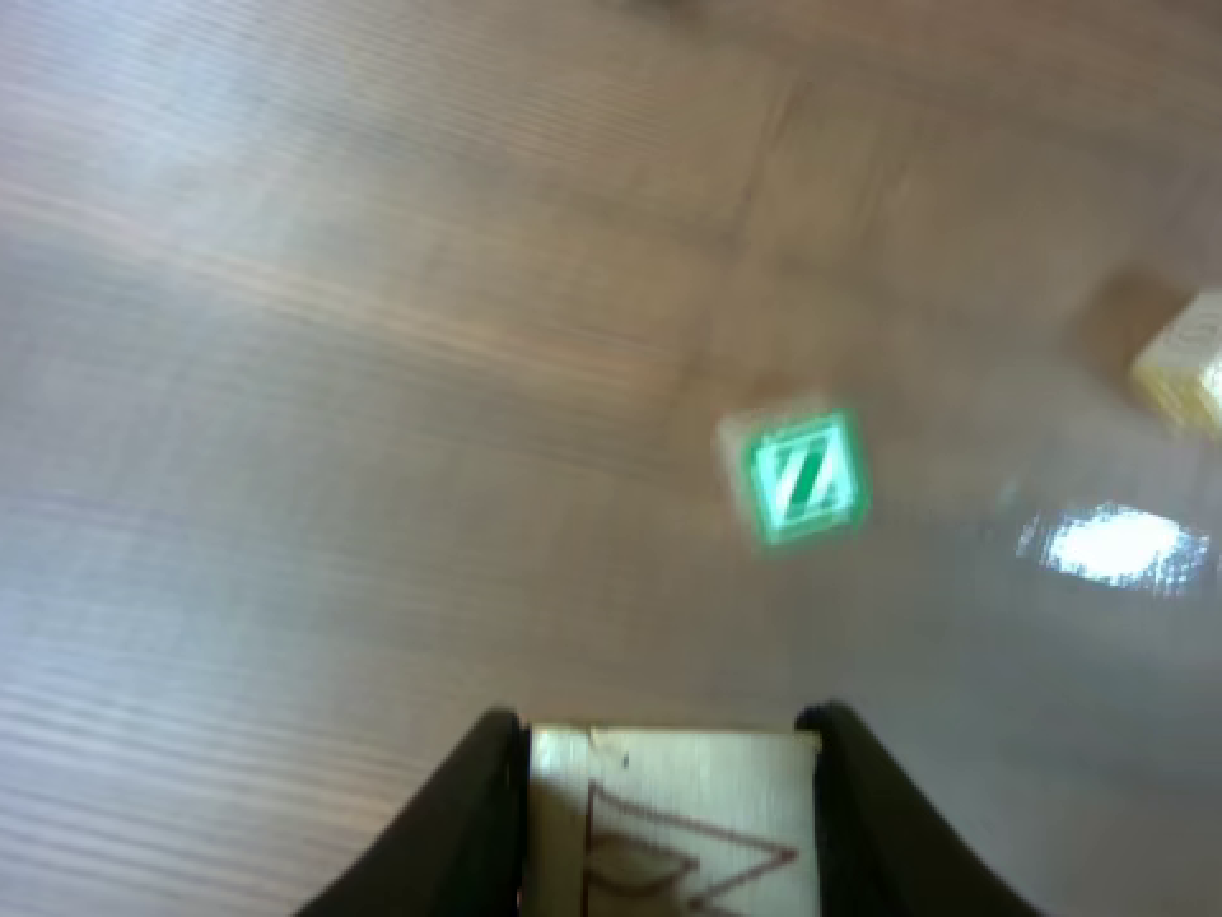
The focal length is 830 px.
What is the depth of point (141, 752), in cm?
24.1
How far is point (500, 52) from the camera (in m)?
0.210
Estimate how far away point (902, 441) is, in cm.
24.6
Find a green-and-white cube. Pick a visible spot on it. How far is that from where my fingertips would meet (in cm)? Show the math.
Where the fingertips would meet: at (661, 754), depth: about 9.5 cm
Green-and-white cube: at (803, 485), depth: about 21.3 cm
Ahead = object depth - fingertip depth = 21.3 - 9.5 = 11.8 cm
Right of the fingertips: about 3.5 cm
Down from the fingertips: about -2.8 cm
Distance = sqrt(ahead^2 + right^2 + down^2) = sqrt(11.8^2 + 3.5^2 + (-2.8)^2) = 12.6 cm
